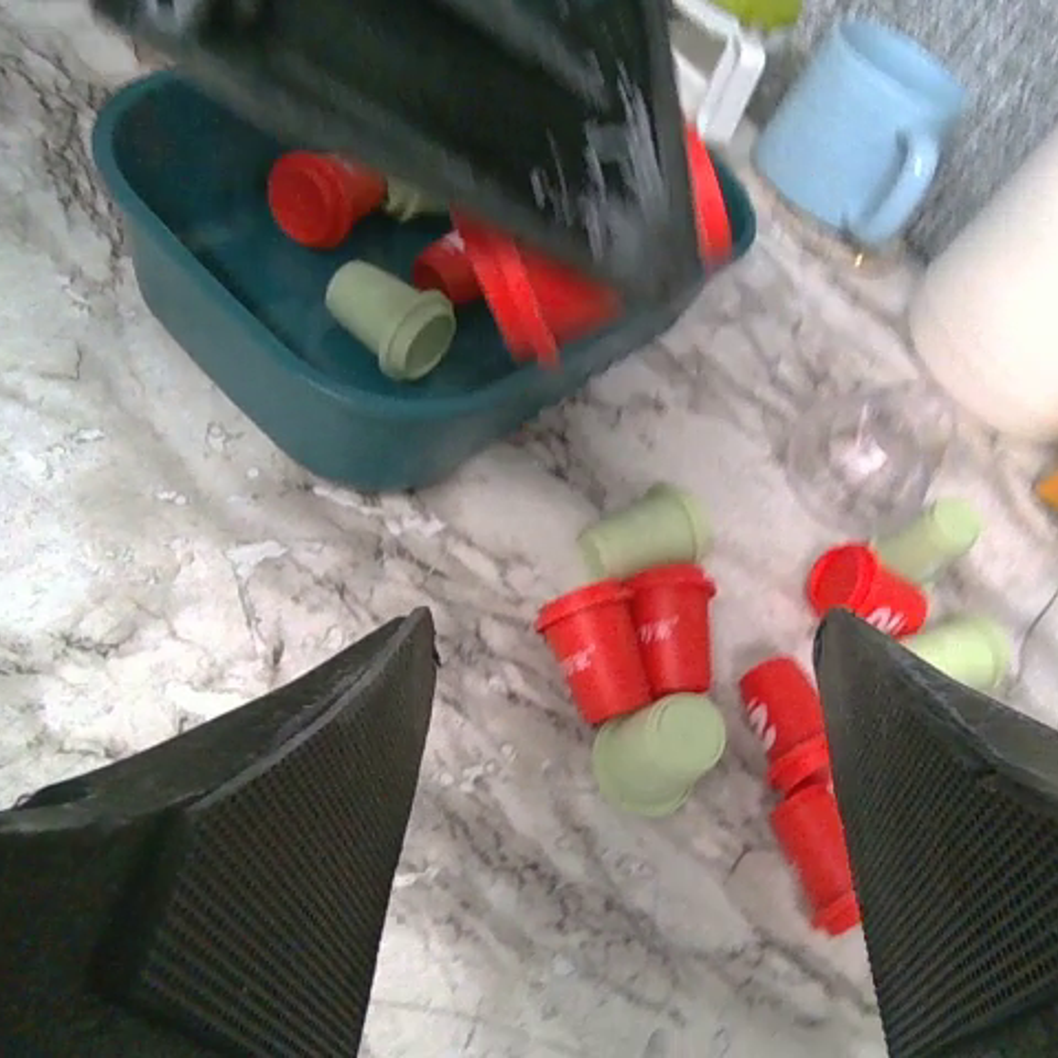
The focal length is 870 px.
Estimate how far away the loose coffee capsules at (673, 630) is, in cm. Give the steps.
Real size: about 2.7 cm
Edge pixels: (639, 639), (710, 622)
Apparent size = sqrt((710 - 639)^2 + (639 - 622)^2) = 73 px
Distance = focal length * real size / apparent size = 870 * 2.7 / 73 = 32.2 cm
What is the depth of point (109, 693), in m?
0.245
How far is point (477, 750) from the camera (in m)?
0.280
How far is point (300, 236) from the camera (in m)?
0.340
